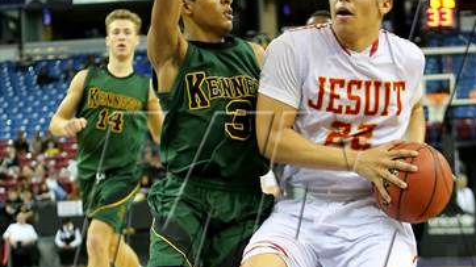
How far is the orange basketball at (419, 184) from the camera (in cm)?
439.5
